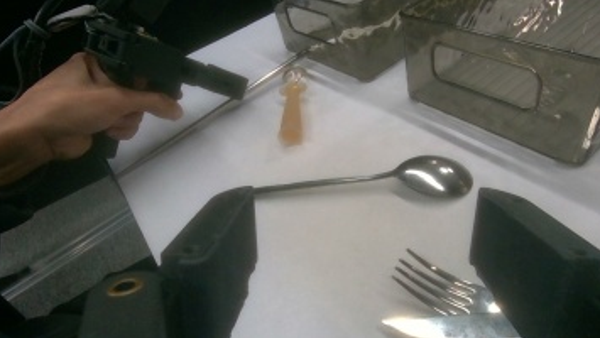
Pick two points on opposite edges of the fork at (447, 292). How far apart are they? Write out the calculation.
Real size ≈ 5.1 cm
Edges: (397, 267), (486, 312)
Size in the image = √((486 − 397)² + (312 − 267)²) = 100 px
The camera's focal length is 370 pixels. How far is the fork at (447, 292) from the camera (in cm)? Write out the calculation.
Distance from the camera = focal length × real size / size in the image = 370 × 5.1 / 100 = 18.9 cm
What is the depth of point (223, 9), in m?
1.080
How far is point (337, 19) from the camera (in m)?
0.333
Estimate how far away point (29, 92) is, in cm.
27.2
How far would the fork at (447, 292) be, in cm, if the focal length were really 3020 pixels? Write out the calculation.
Distance from the camera = focal length × real size / size in the image = 3020 × 5.1 / 100 = 154.0 cm
